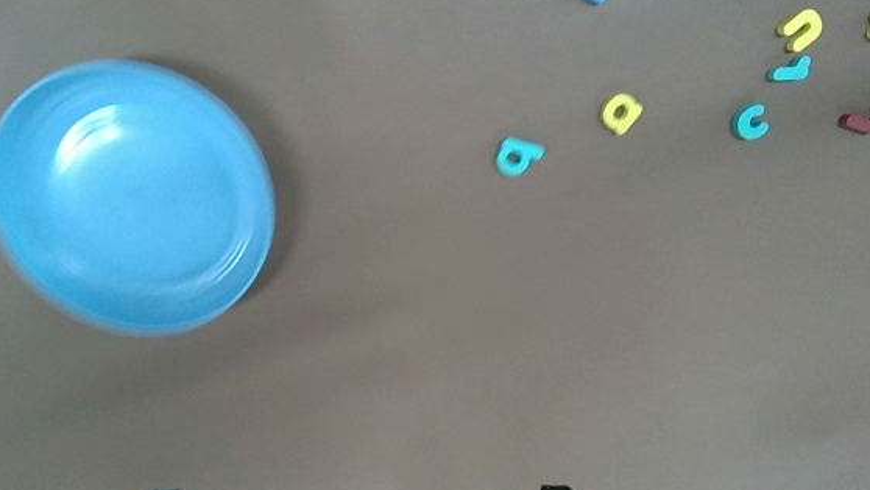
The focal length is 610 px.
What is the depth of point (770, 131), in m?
0.459
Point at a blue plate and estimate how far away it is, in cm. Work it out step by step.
Location: (128, 189)
Edges: (24, 92), (234, 301)
Size in the image = sqrt((234 - 24)**2 + (301 - 92)**2) = 296 px
Real size ~ 19.8 cm
Depth = focal length * real size / size in the image = 610 * 19.8 / 296 = 40.8 cm
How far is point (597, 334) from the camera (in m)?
0.518
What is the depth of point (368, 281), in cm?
48.7
